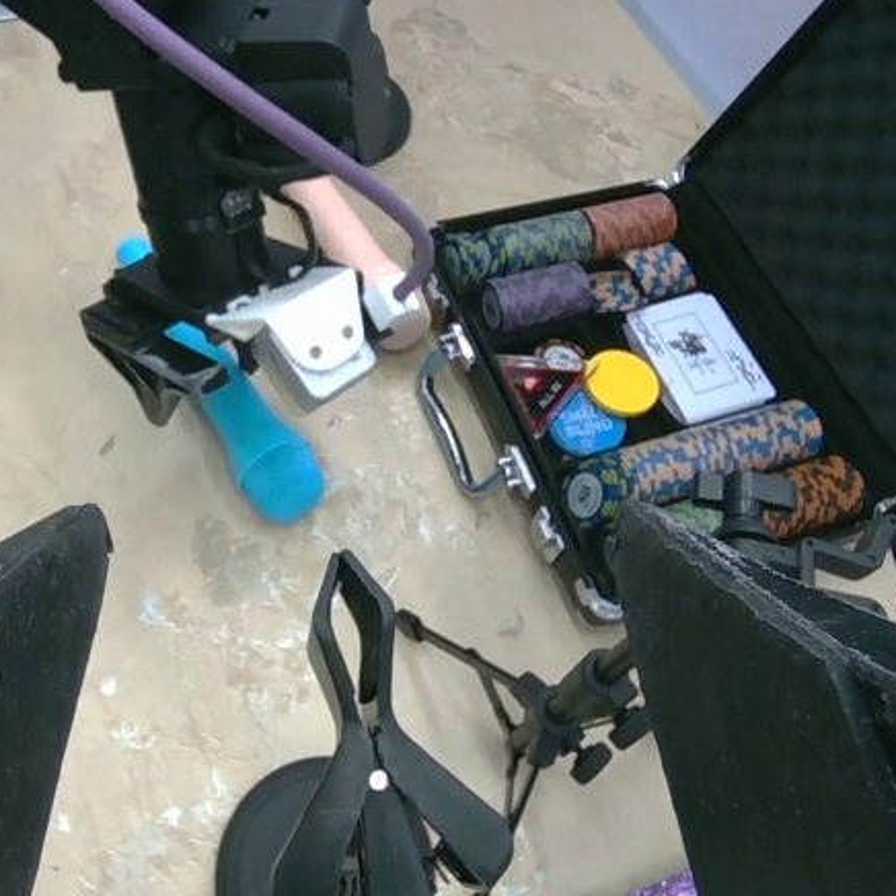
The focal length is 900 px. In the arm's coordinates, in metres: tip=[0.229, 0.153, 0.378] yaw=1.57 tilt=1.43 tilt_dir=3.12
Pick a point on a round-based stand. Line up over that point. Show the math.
Round-based stand: at (372, 753)
Where the gripper would land: (332, 686)
Offset right in the image ≈ 0.009 m
Offset up in the image ≈ -0.013 m
Image right, in the arm's axes = (cos(yaw), sin(yaw)) = (cos(1.57), sin(1.57)) = (0.001, 1.000)
Image up, in the arm's axes = (-sin(yaw), cos(yaw)) = (-1.000, 0.001)
Move = offset right × image right + offset up × image up = 0.009 × (0.001, 1.000) + (-0.013) × (-1.000, 0.001) = (0.013, 0.009) m
Target = tip + move = (0.229, 0.153) + (0.013, 0.009) = (0.242, 0.162) m
Length of the move = √(0.013² + 0.009²) = 0.016 m
Lined up before the move (within 0.02 m)? 0.016 < 0.02, so yes
